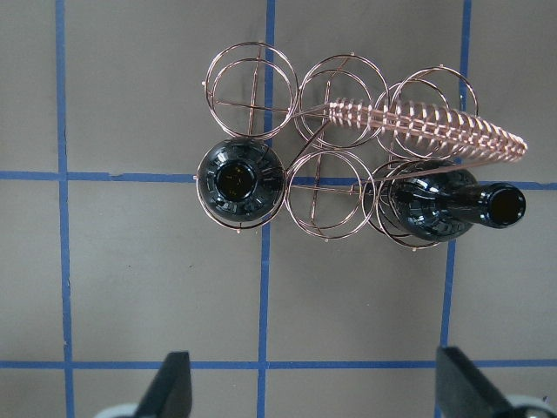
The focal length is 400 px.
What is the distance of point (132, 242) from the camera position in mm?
496

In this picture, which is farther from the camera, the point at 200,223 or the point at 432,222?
the point at 200,223

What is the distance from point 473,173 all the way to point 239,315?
348mm

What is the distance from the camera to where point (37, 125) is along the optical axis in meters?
0.474

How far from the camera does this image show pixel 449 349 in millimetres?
141

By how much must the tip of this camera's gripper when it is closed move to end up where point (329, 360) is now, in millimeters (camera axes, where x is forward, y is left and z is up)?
(368, -49, -143)

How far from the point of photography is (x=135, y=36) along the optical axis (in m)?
0.468

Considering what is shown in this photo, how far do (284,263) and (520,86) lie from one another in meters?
0.368

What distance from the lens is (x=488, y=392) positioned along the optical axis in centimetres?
11.3

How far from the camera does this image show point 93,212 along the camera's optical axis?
1.604ft

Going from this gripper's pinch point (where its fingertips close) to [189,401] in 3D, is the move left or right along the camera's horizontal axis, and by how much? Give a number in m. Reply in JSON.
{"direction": "left", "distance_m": 0.045}

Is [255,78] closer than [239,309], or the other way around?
[255,78]

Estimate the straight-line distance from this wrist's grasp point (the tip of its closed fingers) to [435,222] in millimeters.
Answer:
213

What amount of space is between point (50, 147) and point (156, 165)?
12.5 cm

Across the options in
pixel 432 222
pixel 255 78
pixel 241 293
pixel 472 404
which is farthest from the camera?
pixel 241 293

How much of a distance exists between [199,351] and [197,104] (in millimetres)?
311

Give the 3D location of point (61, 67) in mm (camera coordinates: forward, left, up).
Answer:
(468, 260, 162)

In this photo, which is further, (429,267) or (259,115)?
(429,267)

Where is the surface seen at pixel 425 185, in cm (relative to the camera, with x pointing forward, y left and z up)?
(33.3, -11.7, 1.7)

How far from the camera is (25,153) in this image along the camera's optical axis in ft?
1.564

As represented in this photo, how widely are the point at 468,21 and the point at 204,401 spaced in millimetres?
584

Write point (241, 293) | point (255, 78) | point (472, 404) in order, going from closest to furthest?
point (472, 404)
point (255, 78)
point (241, 293)

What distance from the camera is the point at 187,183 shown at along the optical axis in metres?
0.491

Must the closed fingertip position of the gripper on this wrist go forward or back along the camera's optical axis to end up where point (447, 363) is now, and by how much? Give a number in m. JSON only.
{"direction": "back", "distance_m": 0.025}

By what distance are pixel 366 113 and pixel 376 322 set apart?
40.6 centimetres

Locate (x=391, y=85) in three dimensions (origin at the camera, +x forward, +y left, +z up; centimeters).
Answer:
(49.2, -13.2, 14.8)

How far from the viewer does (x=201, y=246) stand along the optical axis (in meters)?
0.501
